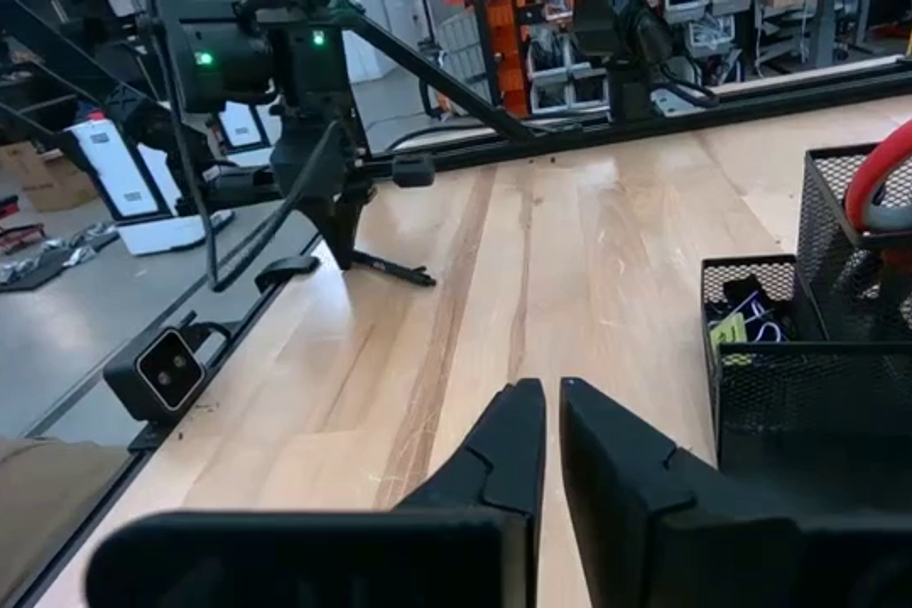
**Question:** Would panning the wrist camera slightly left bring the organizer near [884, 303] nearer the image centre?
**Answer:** no

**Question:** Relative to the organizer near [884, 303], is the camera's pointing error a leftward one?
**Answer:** yes

